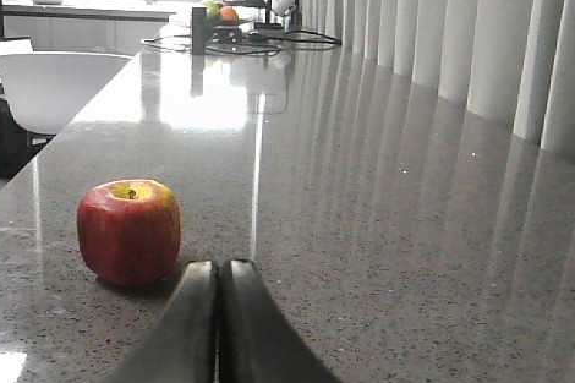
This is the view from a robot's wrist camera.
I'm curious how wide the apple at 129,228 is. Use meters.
Roughly 0.072 meters
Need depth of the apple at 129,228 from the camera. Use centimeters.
Roughly 39.9 centimeters
